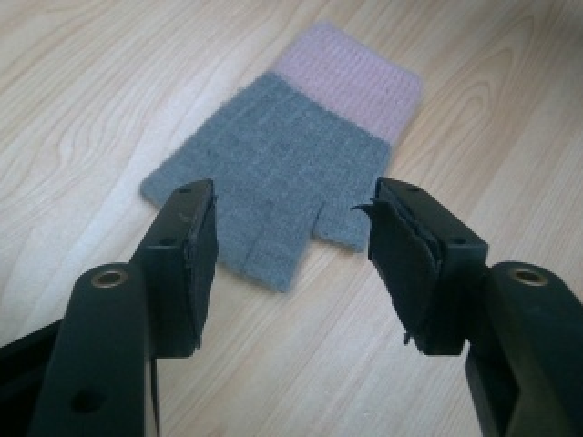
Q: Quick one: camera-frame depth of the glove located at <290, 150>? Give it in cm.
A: 22 centimetres
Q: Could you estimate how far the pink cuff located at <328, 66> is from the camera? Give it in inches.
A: 10 inches
